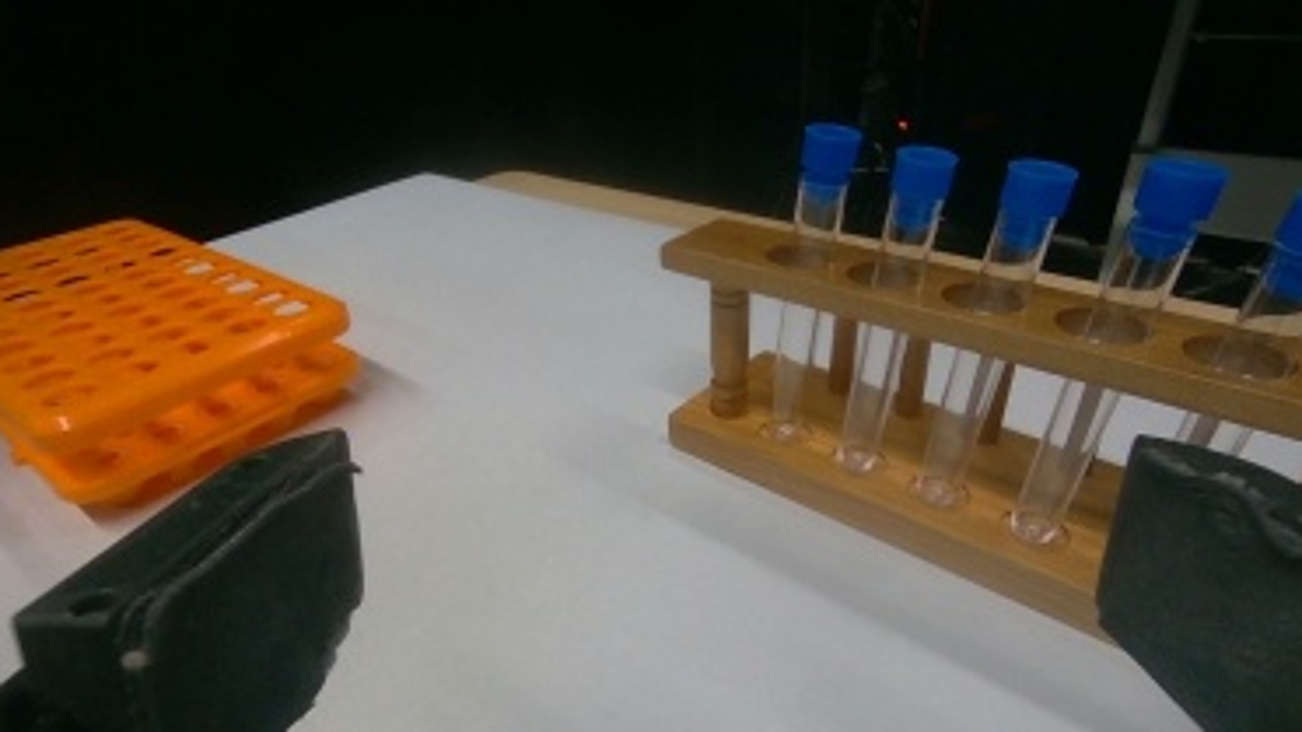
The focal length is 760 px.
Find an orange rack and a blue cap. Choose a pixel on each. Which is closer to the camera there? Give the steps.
Orange rack: pixel (138, 351), depth ≈ 30.4 cm
Blue cap: pixel (1041, 180), depth ≈ 18.5 cm
Comparison: 18.5 < 30.4
Closer: blue cap
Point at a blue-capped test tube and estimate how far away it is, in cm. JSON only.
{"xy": [922, 162], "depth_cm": 20.4}
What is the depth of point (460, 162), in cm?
151.7
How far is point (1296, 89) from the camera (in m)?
1.453
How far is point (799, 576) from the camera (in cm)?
24.5
